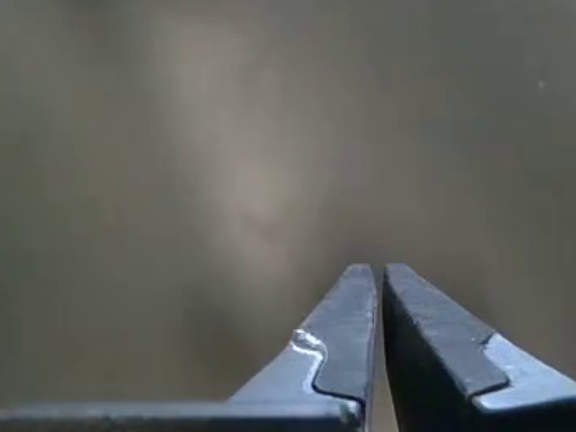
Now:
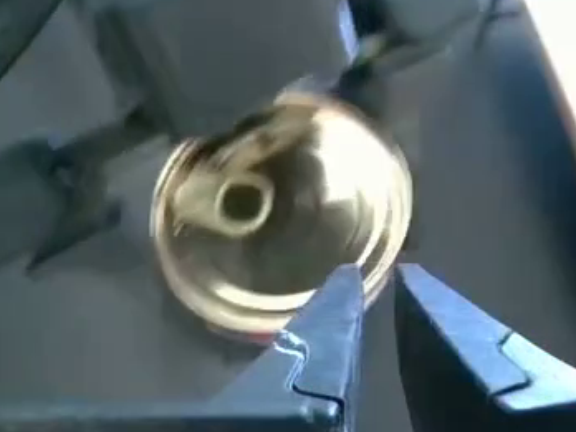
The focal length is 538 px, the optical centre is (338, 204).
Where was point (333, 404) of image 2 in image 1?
on the gripper
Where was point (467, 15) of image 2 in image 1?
out of view
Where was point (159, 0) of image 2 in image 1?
out of view
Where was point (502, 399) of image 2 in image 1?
on the gripper
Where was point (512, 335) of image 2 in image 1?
on the gripper
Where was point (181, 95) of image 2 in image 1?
moved
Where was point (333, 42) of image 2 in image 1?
moved
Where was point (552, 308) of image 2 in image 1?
out of view
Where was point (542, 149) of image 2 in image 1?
out of view
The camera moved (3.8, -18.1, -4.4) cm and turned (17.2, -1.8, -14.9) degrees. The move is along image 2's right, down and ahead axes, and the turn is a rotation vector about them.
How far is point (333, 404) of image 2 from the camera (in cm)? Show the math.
Same point in image 1: it moves with the camera, so can't triangulate
Estimated depth ≈ 5.7 cm
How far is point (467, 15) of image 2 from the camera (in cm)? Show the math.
Same point in image 1: out of view, so can't triangulate
Estimated depth ≈ 17.7 cm
